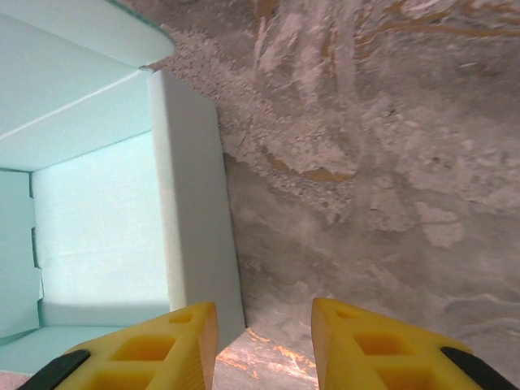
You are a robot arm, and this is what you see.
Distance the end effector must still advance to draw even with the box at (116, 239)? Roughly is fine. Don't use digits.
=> Seven centimetres.
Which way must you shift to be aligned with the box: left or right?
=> Left.
